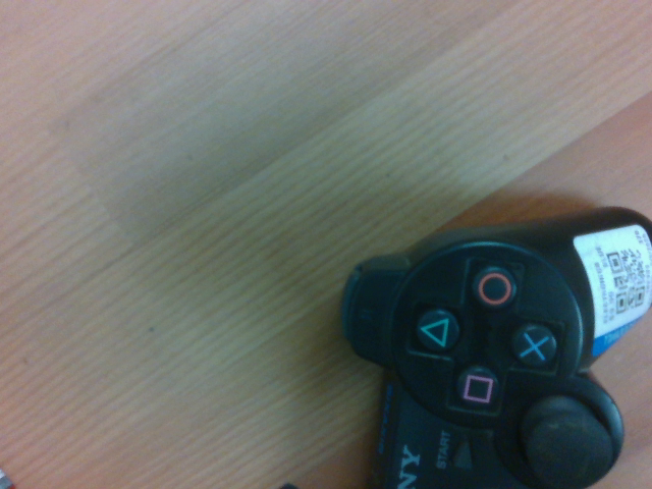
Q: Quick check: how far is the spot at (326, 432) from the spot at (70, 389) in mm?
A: I'd say 89mm.
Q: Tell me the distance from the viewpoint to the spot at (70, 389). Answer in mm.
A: It's 212mm away.
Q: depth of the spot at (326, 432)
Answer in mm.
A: Somewhere near 220mm.
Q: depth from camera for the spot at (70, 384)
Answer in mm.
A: The spot at (70, 384) sits about 212mm away.
